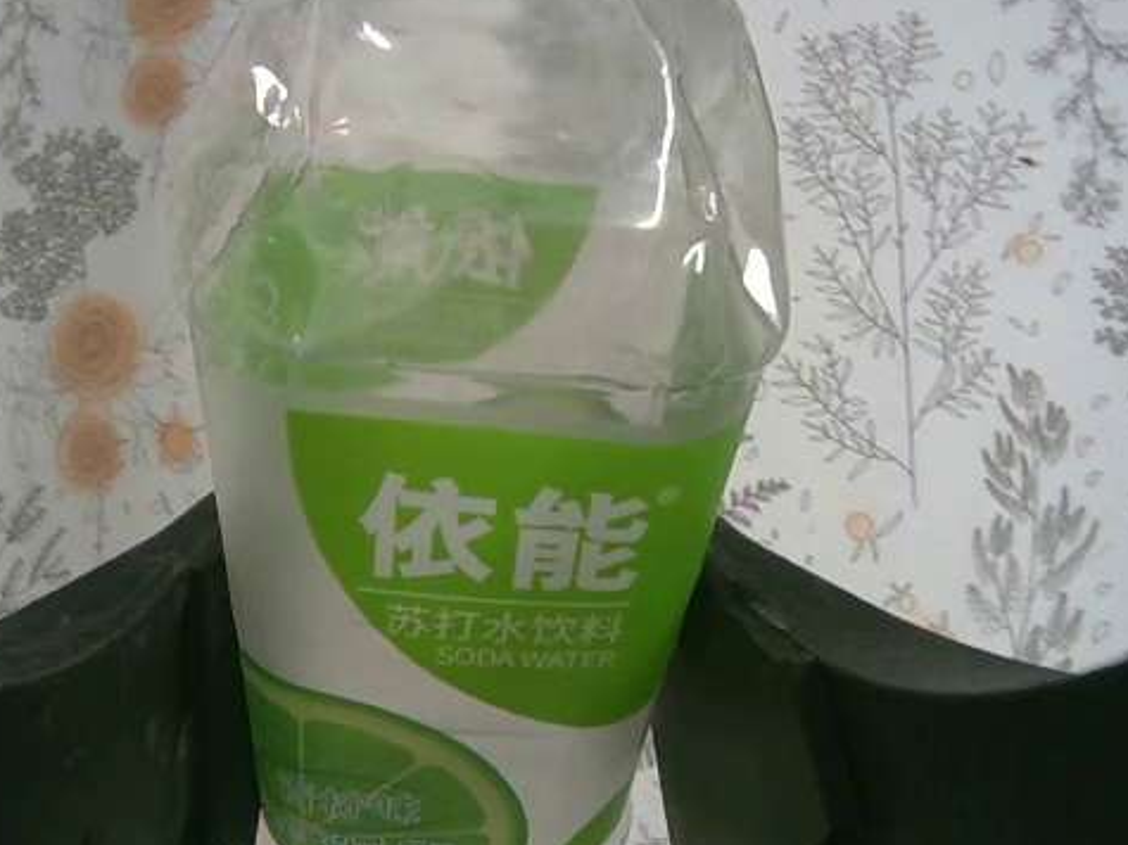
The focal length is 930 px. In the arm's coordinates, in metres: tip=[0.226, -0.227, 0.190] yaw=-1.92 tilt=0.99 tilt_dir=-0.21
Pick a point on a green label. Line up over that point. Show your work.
Green label: pixel (530, 563)
Going straight down, the gripper lands at: (457, 482)
Gap right in the picture ≈ 0.020 m
Gap up in the picture ≈ -0.008 m
Picture right, in the arm's axes = (cos(yaw), sin(yaw)) = (cos(-1.92), sin(-1.92)) = (-0.342, -0.940)
Picture up, in the arm's axes = (-sin(yaw), cos(yaw)) = (0.940, -0.342)
Move = gap right × picture right + gap up × picture up = 0.020 × (-0.342, -0.940) + (-0.008) × (0.940, -0.342) = (-0.014, -0.016) m
Goal = tip + move = (0.226, -0.227) + (-0.014, -0.016) = (0.212, -0.243) m
Length of the move = √((-0.014)² + (-0.016)²) = 0.021 m
Already lined up (within 0.02 m)? 0.021 ≥ 0.02, so no
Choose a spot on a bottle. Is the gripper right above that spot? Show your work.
Bottle: pixel (440, 547)
Going straight down, the gripper lands at: (457, 482)
Gap right in the picture ≈ 0.012 m
Gap up in the picture ≈ -0.005 m
Picture right, in the arm's axes = (cos(yaw), sin(yaw)) = (cos(-1.92), sin(-1.92)) = (-0.342, -0.940)
Picture up, in the arm's axes = (-sin(yaw), cos(yaw)) = (0.940, -0.342)
Move = gap right × picture right + gap up × picture up = 0.012 × (-0.342, -0.940) + (-0.005) × (0.940, -0.342) = (-0.009, -0.010) m
Goal = tip + move = (0.226, -0.227) + (-0.009, -0.010) = (0.217, -0.237) m
Length of the move = √((-0.009)² + (-0.010)²) = 0.013 m
Lined up (within 0.02 m)? 0.013 < 0.02, so yes
